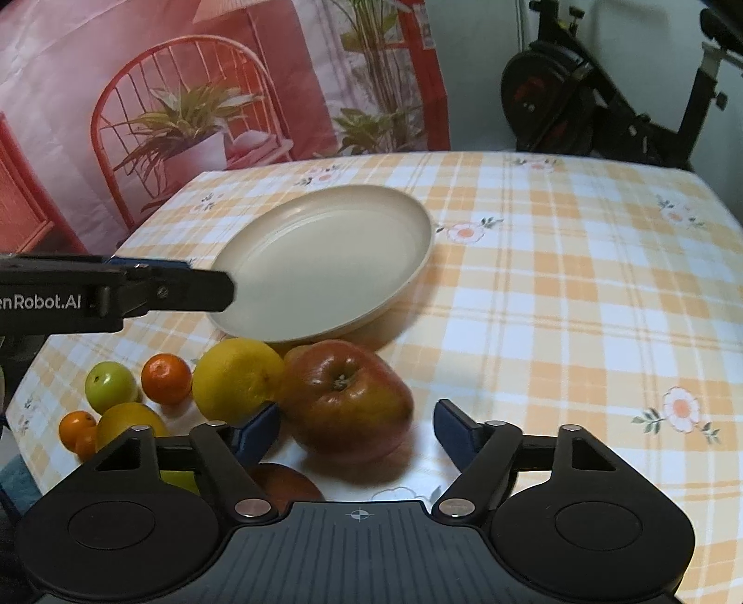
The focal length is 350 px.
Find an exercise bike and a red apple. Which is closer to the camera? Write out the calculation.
Exercise bike: at (563, 105), depth: about 83.9 cm
Red apple: at (347, 407), depth: about 12.5 cm
Comparison: 12.5 < 83.9
Closer: red apple
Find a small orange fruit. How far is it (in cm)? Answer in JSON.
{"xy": [166, 374], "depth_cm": 21.6}
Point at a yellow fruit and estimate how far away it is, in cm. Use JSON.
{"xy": [238, 374], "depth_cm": 17.8}
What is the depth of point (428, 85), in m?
0.794
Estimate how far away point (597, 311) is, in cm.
19.2
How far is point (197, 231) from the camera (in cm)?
42.2
